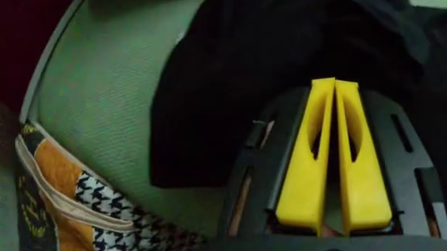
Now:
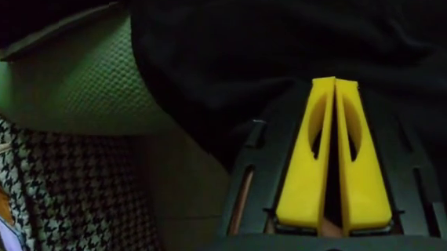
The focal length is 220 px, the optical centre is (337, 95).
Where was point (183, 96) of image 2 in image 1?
out of view
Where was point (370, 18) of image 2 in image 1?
out of view
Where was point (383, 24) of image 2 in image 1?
out of view
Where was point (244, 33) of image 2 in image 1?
out of view
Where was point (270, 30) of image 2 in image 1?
out of view
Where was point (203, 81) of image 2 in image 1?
out of view
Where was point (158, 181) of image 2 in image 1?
hidden
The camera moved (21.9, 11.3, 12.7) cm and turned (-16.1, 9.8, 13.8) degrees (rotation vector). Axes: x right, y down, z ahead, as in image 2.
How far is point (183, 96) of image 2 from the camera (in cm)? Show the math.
Match in image 1: out of view, so can't triangulate
Depth ≈ 16.0 cm
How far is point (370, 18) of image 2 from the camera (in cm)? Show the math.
Match in image 1: out of view, so can't triangulate
Depth ≈ 19.7 cm
